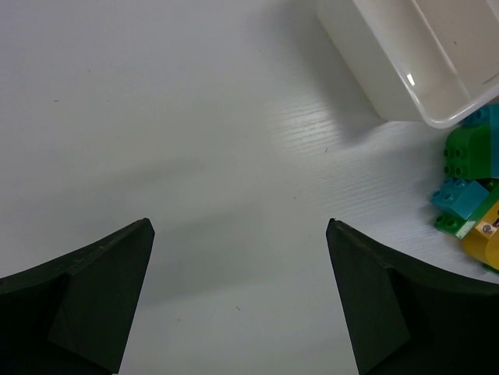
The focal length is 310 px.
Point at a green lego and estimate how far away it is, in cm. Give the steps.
Pixel: (466, 152)
Edges: (467, 127), (468, 179)
Apparent size = √((468 - 467)² + (179 - 127)²) = 52 px
True size ≈ 4.6 cm
Distance = focal length × true size / apparent size = 310 × 4.6 / 52 = 27.4 cm
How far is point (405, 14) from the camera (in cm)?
27.4
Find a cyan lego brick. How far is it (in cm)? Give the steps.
Pixel: (460, 197)
Edges: (446, 212), (470, 181)
Apparent size = √((470 - 446)² + (212 - 181)²) = 39 px
True size ≈ 3.4 cm
Distance = focal length × true size / apparent size = 310 × 3.4 / 39 = 27.0 cm
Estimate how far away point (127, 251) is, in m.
0.120
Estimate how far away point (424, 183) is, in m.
0.294
